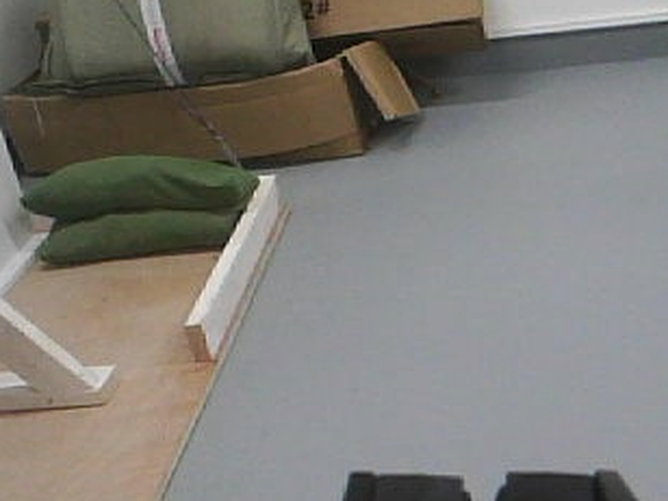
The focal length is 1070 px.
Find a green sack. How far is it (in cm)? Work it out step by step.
Position in the image: (109, 183)
Edge pixels: (24, 193), (255, 177)
Span in pixels = √((255 - 24)² + (193 - 177)²) = 232 px
Real span ≈ 47.5 cm
Distance = focal length · real span / span in pixels = 1070 · 47.5 / 232 = 219.1 cm
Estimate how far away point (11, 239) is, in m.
2.307
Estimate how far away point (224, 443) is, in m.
1.678
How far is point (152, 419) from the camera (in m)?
1.739
